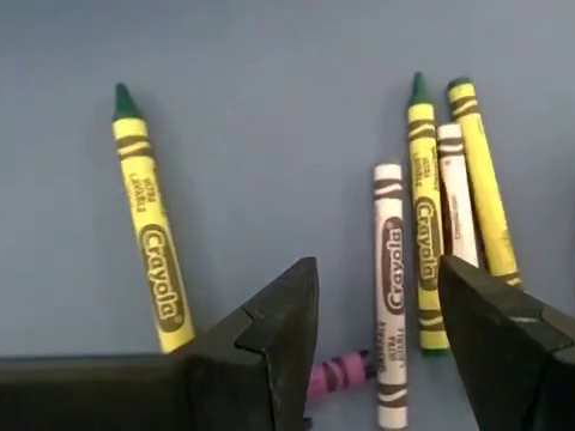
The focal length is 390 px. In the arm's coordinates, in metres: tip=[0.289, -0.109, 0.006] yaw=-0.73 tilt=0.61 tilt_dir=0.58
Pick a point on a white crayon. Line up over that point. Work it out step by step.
White crayon: pixel (388, 275)
Spot straight below the gripper: (370, 283)
Gap right in the picture ≈ 0.005 m
Gap up in the picture ≈ 0.002 m
Picture right, in the arm's axes = (cos(yaw), sin(yaw)) = (cos(-0.73), sin(-0.73)) = (0.745, -0.667)
Picture up, in the arm's axes = (-sin(yaw), cos(yaw)) = (0.667, 0.745)
Move = gap right × picture right + gap up × picture up = 0.005 × (0.745, -0.667) + 0.002 × (0.667, 0.745) = (0.005, -0.002) m
Goal = tip + move = (0.289, -0.109) + (0.005, -0.002) = (0.294, -0.111) m
Distance to move = √(0.005² + (-0.002)²) = 0.005 m
Lined up to begin with (within 0.02 m)? 0.005 < 0.02, so yes
